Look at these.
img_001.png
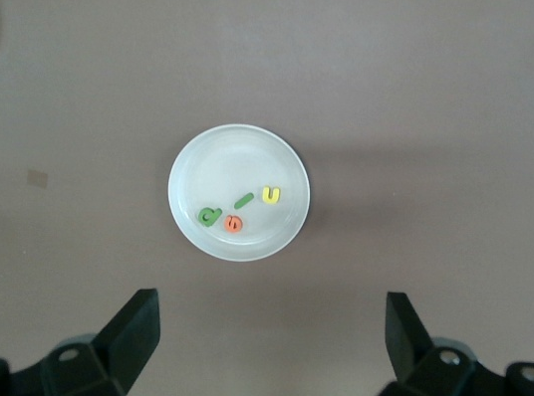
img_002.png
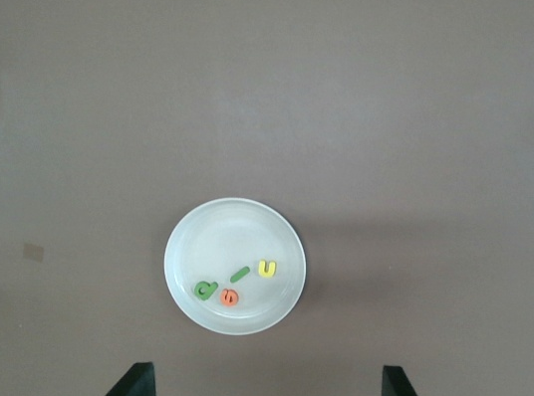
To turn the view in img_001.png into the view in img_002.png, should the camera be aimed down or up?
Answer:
up
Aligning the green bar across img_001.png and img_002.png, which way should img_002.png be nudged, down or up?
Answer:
up
